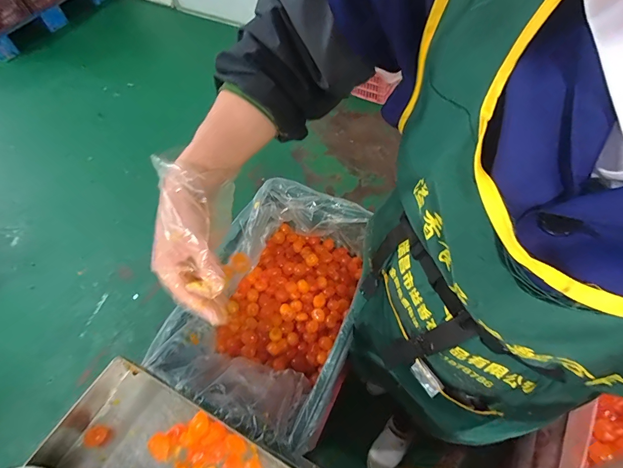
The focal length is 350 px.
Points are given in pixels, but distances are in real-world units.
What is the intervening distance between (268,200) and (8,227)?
162.7 centimetres

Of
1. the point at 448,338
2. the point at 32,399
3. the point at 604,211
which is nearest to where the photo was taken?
the point at 604,211

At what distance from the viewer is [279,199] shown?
0.809 m

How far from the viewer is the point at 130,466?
0.429 m

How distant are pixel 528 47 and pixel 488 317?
0.169m

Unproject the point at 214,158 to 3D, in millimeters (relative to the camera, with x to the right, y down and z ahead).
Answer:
(-103, -81, 382)

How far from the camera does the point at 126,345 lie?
4.535 feet

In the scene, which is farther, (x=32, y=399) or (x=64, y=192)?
(x=64, y=192)

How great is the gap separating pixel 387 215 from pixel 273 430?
0.384 metres

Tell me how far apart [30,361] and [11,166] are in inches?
45.16

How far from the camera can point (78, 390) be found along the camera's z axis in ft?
4.218

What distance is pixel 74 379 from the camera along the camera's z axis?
131.3 centimetres

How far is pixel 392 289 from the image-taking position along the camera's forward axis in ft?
1.453

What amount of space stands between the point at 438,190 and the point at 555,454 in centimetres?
54.8

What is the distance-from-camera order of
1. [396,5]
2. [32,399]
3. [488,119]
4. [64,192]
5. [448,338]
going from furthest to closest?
[64,192], [32,399], [448,338], [396,5], [488,119]

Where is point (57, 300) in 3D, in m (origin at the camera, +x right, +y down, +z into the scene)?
(-1.099, 0.290, 1.544)

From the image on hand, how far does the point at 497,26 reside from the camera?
0.591 feet

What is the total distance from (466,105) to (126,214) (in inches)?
80.62

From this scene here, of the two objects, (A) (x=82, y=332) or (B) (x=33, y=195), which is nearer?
(A) (x=82, y=332)

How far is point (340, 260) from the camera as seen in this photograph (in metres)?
0.879

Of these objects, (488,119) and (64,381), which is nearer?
(488,119)

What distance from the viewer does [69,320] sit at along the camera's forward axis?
1.459 metres

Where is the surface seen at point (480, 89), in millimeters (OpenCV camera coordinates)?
(95, -81, 196)
